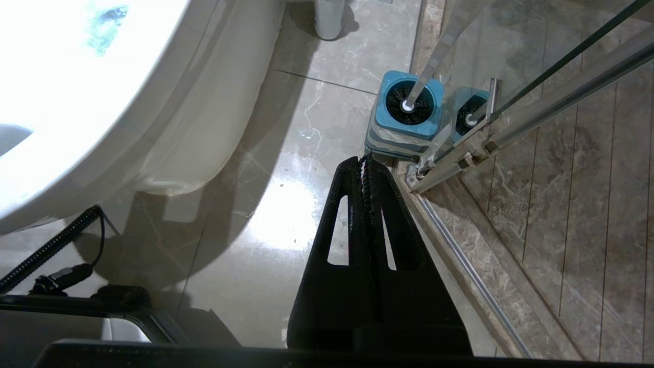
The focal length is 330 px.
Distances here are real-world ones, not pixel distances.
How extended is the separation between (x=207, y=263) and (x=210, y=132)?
24.9 centimetres

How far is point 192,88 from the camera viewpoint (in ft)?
1.24

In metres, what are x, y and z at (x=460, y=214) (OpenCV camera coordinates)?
(0.249, 0.060, 0.614)

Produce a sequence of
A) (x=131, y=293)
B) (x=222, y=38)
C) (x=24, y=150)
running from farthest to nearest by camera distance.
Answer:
1. (x=131, y=293)
2. (x=222, y=38)
3. (x=24, y=150)

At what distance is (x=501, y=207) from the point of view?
0.64m

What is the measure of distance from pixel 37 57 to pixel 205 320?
477 millimetres

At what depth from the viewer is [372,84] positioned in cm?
71.3

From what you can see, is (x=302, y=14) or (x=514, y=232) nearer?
(x=514, y=232)

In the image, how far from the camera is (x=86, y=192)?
1.000 ft

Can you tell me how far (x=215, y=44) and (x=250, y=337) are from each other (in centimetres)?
49.3

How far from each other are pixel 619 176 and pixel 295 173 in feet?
2.19

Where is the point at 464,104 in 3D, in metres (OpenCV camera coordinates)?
(0.180, -0.103, 0.432)

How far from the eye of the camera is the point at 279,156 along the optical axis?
669 mm

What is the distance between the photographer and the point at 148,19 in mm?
289

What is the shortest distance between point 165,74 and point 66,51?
0.27 meters

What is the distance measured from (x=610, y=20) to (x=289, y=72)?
57.1 cm

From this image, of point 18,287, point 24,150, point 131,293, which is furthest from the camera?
point 18,287

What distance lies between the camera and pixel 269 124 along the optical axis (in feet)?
2.23

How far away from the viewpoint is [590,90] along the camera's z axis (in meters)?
0.23

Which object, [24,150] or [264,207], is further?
[264,207]

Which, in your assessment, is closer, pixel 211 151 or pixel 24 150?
pixel 24 150

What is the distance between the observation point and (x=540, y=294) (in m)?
0.62

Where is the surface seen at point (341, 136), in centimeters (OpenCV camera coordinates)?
(3.1, -9.6, 68.6)
